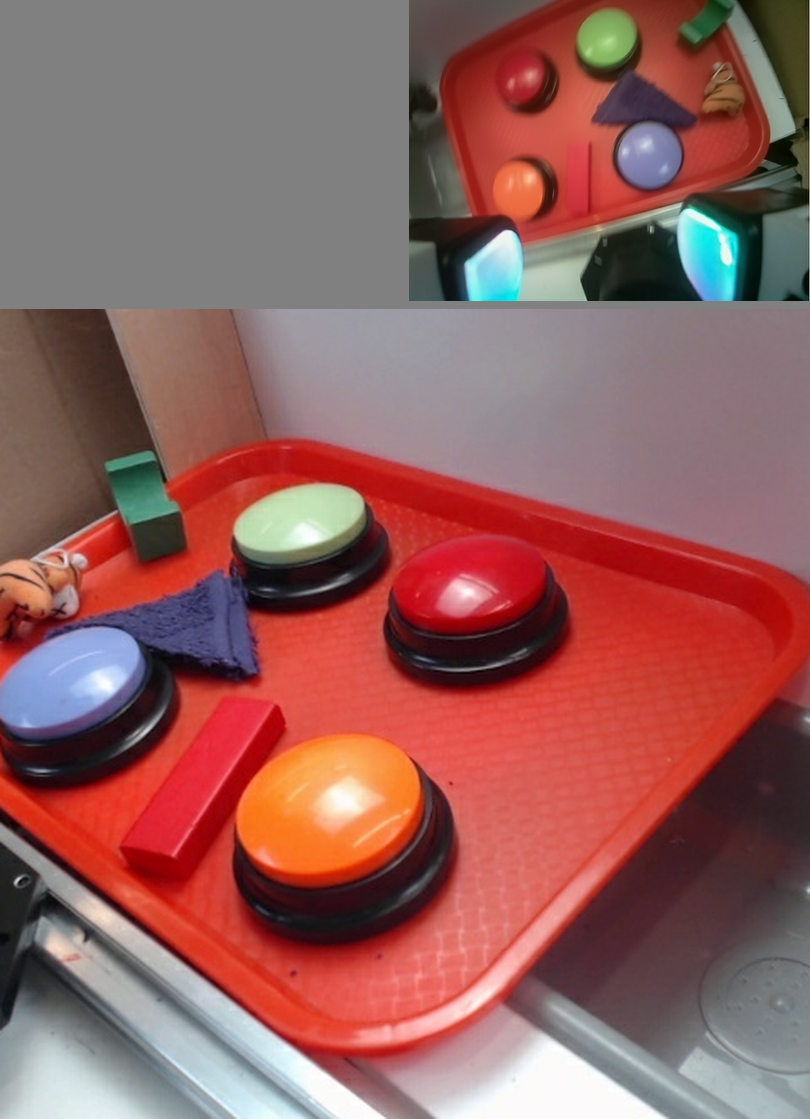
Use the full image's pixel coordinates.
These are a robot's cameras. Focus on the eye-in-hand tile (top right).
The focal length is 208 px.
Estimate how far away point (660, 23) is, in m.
0.27
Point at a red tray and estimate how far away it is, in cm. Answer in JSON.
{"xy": [484, 145], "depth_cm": 30.2}
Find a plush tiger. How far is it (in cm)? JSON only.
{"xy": [723, 97], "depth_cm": 21.3}
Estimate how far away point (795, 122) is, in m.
0.24
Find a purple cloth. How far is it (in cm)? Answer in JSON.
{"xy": [644, 104], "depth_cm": 25.0}
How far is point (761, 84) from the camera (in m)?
0.25
